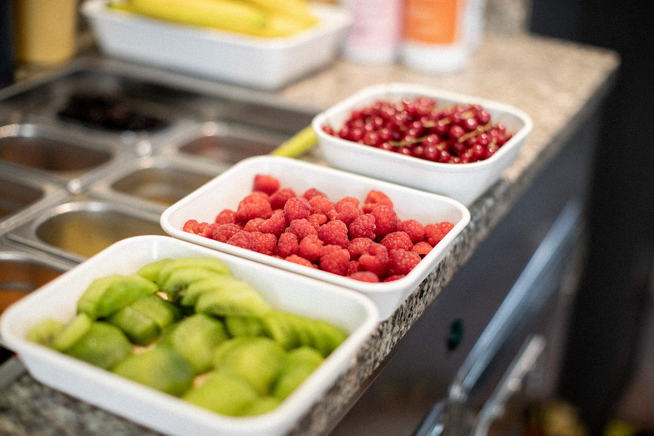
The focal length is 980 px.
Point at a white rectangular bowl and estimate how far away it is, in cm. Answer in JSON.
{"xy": [333, 189], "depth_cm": 79.7}
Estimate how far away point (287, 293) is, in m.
0.651
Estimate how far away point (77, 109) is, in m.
1.046
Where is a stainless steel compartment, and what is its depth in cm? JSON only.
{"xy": [86, 227], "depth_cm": 87.1}
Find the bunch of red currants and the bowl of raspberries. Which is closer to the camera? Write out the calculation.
Bunch of red currants: pixel (426, 130), depth: about 84.6 cm
Bowl of raspberries: pixel (323, 224), depth: about 72.5 cm
Comparison: 72.5 < 84.6
Closer to the camera: bowl of raspberries
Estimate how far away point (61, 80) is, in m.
1.117
